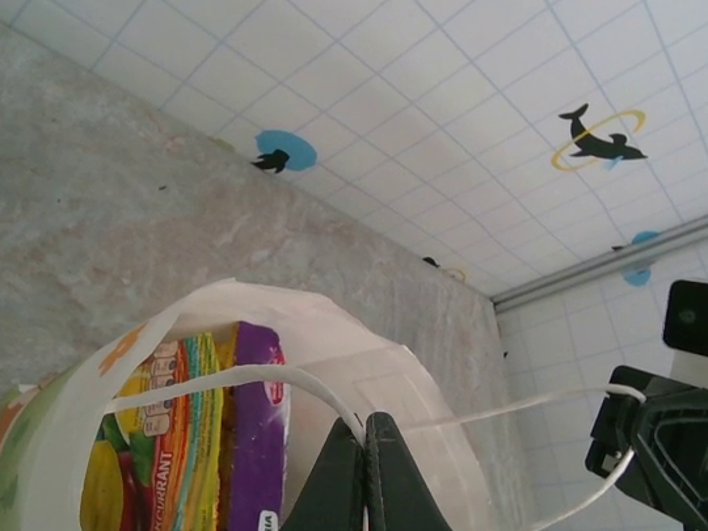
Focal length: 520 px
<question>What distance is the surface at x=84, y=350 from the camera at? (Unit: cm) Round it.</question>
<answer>Looks like 41 centimetres.</answer>
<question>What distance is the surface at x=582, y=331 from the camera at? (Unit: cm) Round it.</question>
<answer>Looks like 99 centimetres.</answer>
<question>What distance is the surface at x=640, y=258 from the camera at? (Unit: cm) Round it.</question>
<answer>Looks like 93 centimetres.</answer>
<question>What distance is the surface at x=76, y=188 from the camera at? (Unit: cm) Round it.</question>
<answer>Looks like 45 centimetres.</answer>
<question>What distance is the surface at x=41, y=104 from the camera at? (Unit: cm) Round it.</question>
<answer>Looks like 46 centimetres.</answer>
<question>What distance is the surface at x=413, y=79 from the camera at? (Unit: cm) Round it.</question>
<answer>Looks like 58 centimetres.</answer>
